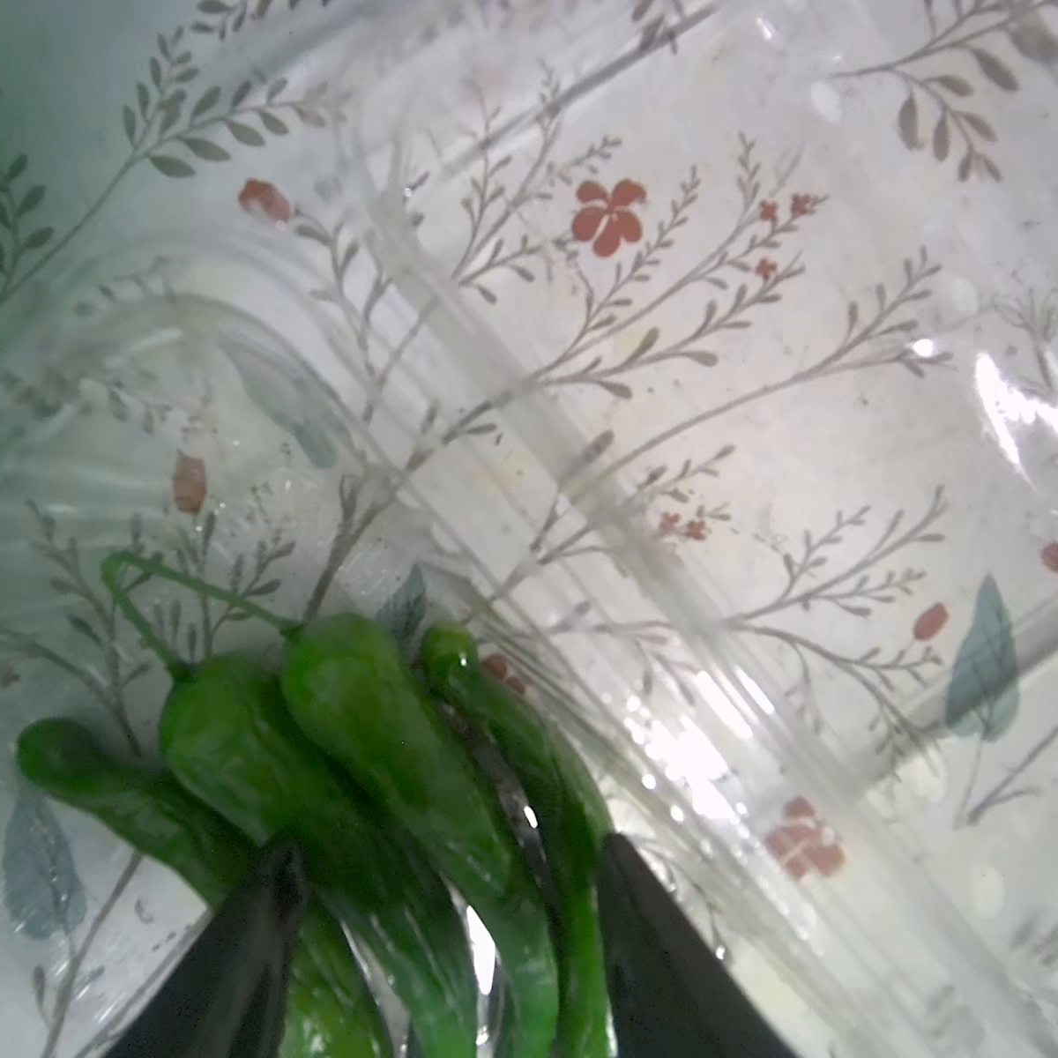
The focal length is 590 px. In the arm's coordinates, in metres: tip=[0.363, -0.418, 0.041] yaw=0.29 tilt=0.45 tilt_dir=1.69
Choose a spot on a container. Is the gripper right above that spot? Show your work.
Container: at (547, 380)
Going straight down, the gripper lands at: (441, 846)
Offset right in the image ≈ 0.022 m
Offset up in the image ≈ 0.077 m
Image right, in the arm's axes = (cos(yaw), sin(yaw)) = (cos(0.29), sin(0.29)) = (0.958, 0.286)
Image up, in the arm's axes = (-sin(yaw), cos(yaw)) = (-0.286, 0.958)
Move = offset right × image right + offset up × image up = 0.022 × (0.958, 0.286) + 0.077 × (-0.286, 0.958) = (-0.001, 0.080) m
Goal = tip + move = (0.363, -0.418) + (-0.001, 0.080) = (0.362, -0.338) m
Distance to move = √((-0.001)² + 0.080²) = 0.080 m
Lined up (within 0.02 m)? 0.080 ≥ 0.02, so no
